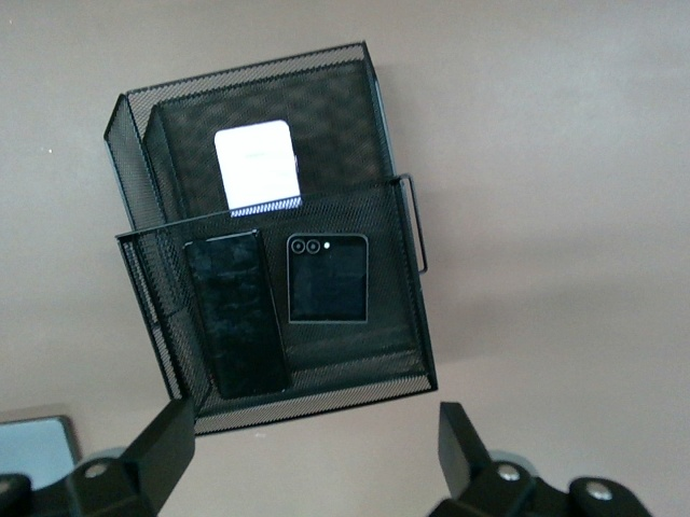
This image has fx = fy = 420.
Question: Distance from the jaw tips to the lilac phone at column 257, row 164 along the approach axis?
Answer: 25.7 cm.

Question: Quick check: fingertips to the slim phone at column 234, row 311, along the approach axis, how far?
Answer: 21.7 cm.

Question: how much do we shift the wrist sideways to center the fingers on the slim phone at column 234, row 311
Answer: 9.0 cm to the left.

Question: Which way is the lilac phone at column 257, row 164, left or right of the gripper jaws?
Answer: Left.

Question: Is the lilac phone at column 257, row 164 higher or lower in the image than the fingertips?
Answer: Higher.

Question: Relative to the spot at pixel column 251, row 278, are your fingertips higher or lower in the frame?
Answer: Lower.

